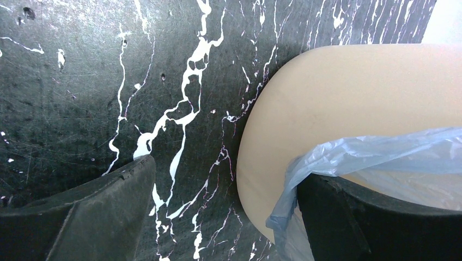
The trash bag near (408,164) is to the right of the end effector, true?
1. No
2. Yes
2
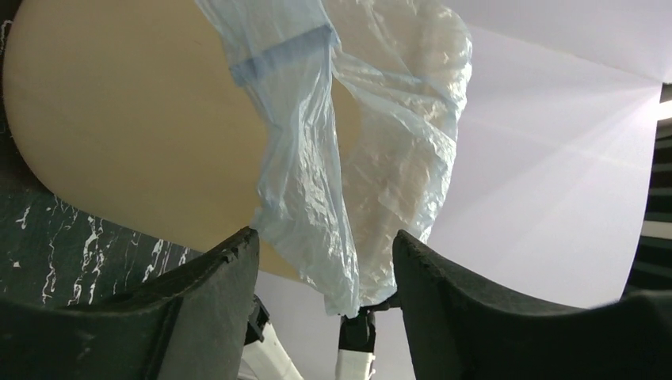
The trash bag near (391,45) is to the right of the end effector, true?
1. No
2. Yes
2
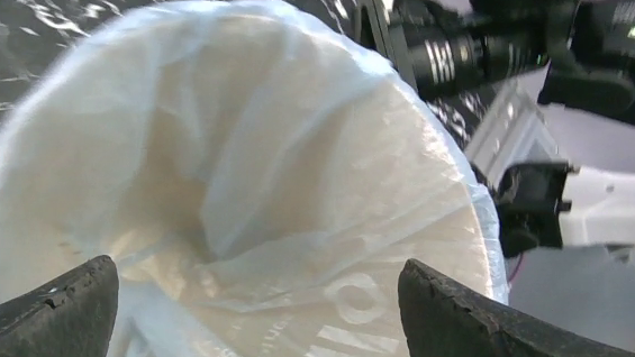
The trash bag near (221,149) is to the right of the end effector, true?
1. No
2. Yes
1
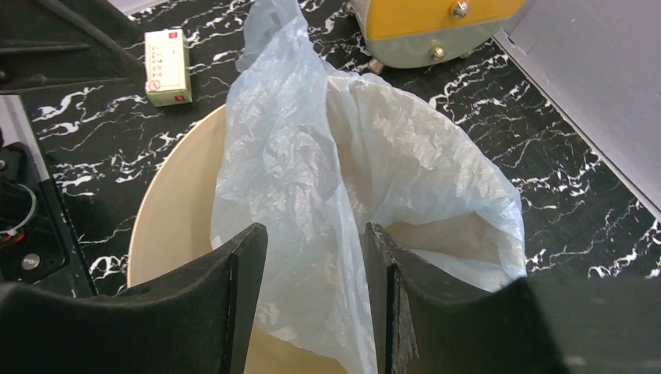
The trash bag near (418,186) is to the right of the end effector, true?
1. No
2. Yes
2
